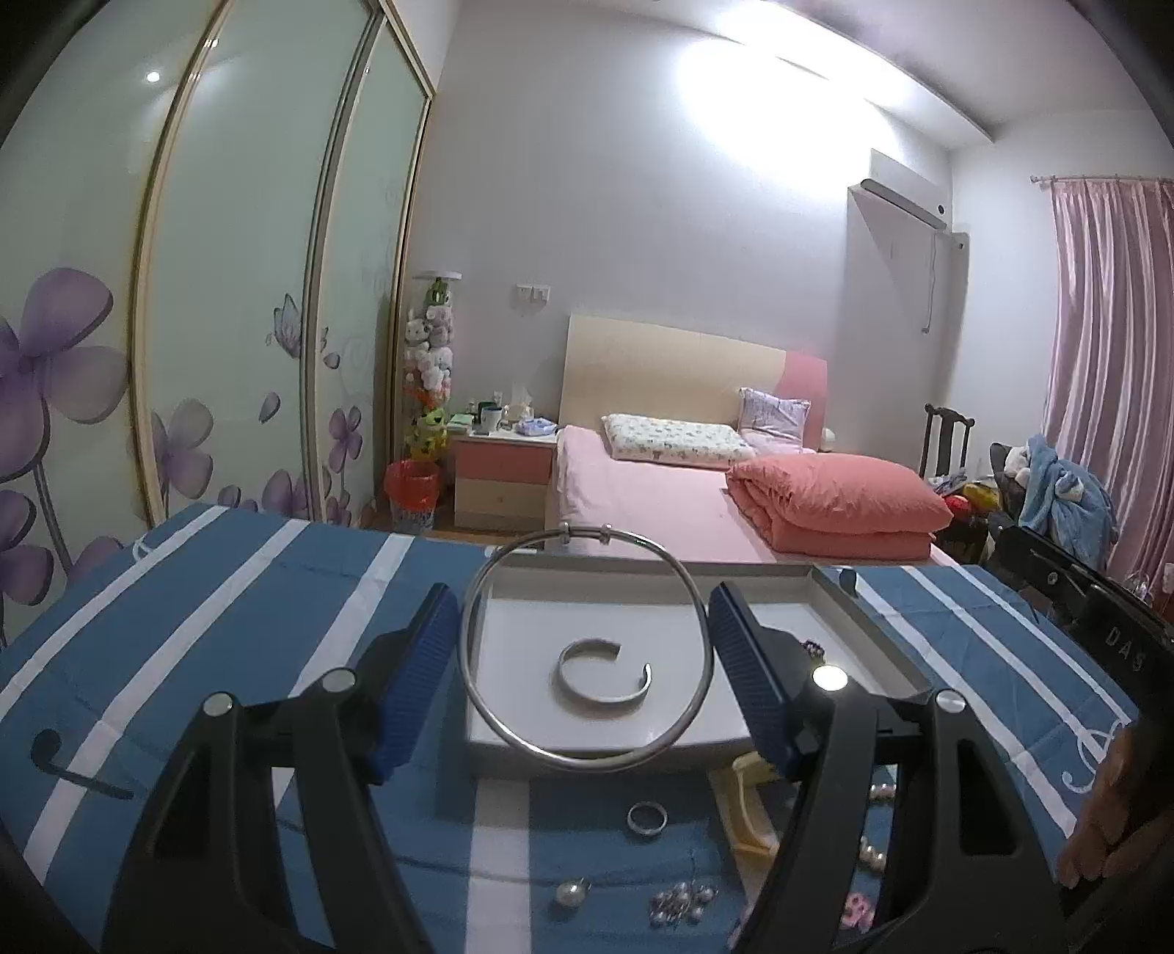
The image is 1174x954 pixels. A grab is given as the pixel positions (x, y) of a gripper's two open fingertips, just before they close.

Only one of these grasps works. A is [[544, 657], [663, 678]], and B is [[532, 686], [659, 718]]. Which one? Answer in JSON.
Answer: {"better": "A", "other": "slips"}

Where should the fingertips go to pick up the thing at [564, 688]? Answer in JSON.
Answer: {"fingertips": [[542, 666], [663, 688]]}

